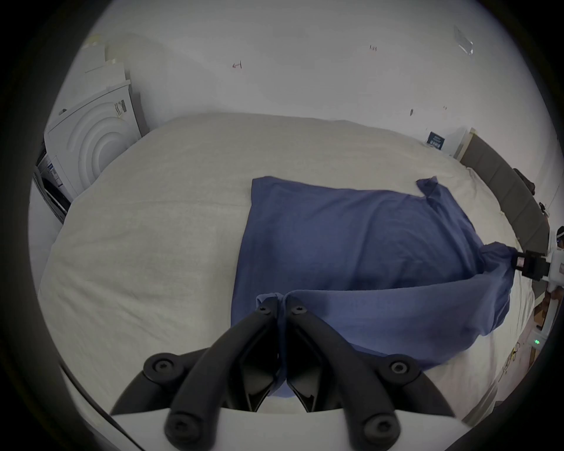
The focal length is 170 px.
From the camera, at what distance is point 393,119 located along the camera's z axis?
69.4 cm

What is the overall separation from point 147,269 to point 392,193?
1.578ft

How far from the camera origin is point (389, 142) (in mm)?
578

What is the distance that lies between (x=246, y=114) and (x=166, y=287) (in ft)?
2.612

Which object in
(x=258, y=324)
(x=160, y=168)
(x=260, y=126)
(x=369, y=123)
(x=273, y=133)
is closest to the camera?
(x=258, y=324)

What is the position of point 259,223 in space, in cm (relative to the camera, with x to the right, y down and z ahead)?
(-3.4, -0.4, 24.6)

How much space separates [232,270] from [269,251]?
0.181 feet

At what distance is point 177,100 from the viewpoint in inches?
24.68

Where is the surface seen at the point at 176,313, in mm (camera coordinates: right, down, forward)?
(-131, 108, 160)

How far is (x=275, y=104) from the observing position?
2.302 feet

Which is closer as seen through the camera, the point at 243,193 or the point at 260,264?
the point at 260,264

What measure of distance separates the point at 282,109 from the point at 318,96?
202 millimetres

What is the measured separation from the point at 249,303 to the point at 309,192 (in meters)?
0.211

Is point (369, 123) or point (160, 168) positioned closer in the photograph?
point (160, 168)

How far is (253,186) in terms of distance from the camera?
0.285 metres

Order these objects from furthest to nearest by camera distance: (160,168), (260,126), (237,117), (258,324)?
(237,117) → (260,126) → (160,168) → (258,324)

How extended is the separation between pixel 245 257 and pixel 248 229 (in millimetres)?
47

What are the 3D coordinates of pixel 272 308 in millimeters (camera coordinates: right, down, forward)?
(-6, 50, 93)

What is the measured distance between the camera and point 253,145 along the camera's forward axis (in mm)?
422

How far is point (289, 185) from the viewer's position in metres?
0.297

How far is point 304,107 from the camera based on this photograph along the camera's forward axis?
711mm

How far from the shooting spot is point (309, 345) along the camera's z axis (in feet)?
0.205

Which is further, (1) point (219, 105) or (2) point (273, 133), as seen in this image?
(1) point (219, 105)
